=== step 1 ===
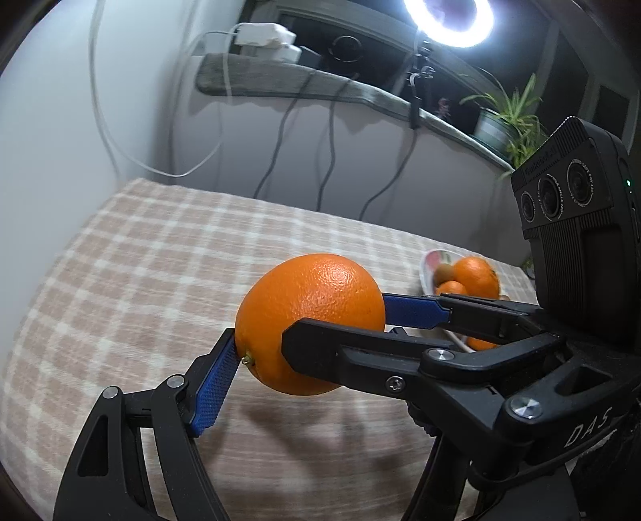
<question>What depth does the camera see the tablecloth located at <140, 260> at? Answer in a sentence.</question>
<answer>Seen from the camera, the tablecloth located at <140, 260> lies at a depth of 0.191 m.</answer>
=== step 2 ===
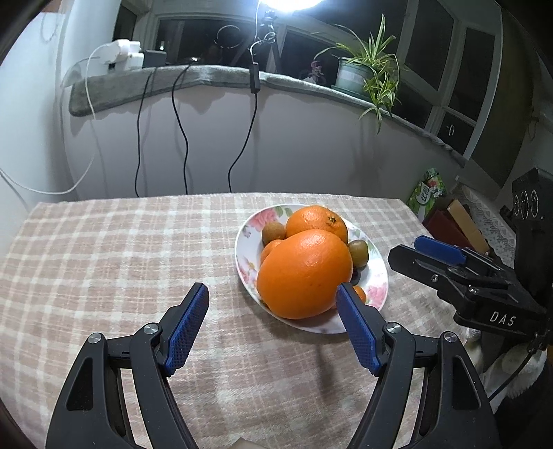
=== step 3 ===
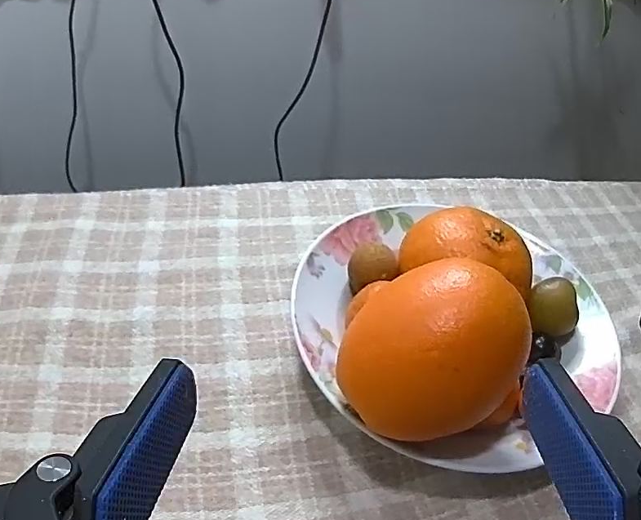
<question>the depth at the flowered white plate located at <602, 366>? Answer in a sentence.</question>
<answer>In camera coordinates, the flowered white plate located at <602, 366> has a depth of 0.228 m.</answer>
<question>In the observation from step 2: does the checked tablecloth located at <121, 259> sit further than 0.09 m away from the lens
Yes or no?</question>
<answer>Yes</answer>
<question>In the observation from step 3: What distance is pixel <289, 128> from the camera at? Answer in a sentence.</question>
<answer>The distance between the lens and pixel <289, 128> is 0.535 m.</answer>
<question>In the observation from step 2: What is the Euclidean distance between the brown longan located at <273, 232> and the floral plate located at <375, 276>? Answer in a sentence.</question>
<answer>As the crow flies, the brown longan located at <273, 232> to the floral plate located at <375, 276> is 0.130 m.</answer>
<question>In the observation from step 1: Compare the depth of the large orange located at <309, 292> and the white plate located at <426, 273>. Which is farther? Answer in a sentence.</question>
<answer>Between the large orange located at <309, 292> and the white plate located at <426, 273>, the greater distance from the camera belongs to the white plate.</answer>
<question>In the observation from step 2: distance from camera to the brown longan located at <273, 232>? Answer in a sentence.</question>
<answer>The brown longan located at <273, 232> lies at roughly 0.227 m from the camera.</answer>
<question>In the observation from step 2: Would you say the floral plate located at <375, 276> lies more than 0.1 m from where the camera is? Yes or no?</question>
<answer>Yes</answer>
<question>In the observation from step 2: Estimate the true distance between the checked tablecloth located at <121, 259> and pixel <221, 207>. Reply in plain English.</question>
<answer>Straight-line distance, the checked tablecloth located at <121, 259> to pixel <221, 207>: 0.159 m.</answer>
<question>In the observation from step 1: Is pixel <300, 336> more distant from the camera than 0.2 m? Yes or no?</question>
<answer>No</answer>
